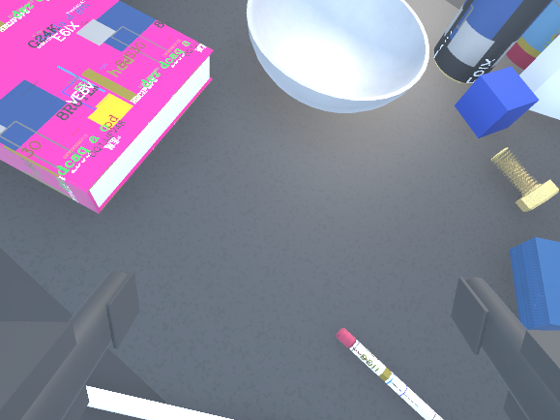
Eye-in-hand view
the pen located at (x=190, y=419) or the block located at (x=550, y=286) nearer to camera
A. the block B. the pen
B.
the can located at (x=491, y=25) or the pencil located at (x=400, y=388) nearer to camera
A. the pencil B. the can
A.
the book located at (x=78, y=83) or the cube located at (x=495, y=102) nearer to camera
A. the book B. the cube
A.
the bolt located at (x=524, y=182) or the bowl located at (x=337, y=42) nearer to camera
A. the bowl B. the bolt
B.
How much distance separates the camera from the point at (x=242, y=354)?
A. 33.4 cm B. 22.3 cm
B.
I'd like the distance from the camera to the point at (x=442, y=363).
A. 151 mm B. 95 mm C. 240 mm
C.
